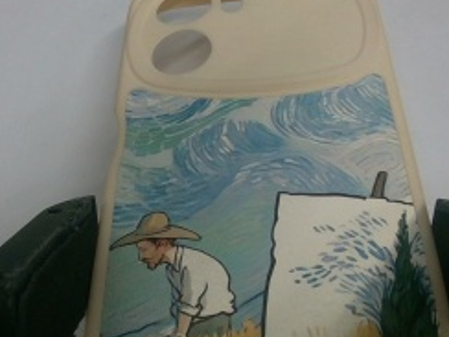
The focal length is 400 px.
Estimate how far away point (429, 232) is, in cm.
8.3
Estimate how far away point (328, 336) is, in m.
0.077
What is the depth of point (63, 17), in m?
0.160
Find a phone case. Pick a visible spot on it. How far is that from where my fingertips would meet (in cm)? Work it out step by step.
Where the fingertips would meet: at (262, 220), depth: about 11.4 cm
Phone case: at (267, 310), depth: about 7.9 cm
Ahead = object depth - fingertip depth = 7.9 - 11.4 = -3.5 cm
Right of the fingertips: about -0.2 cm
Down from the fingertips: about 1.6 cm
Straight-line distance = sqrt(ahead^2 + right^2 + down^2) = sqrt((-3.5)^2 + (-0.2)^2 + 1.6^2) = 3.9 cm
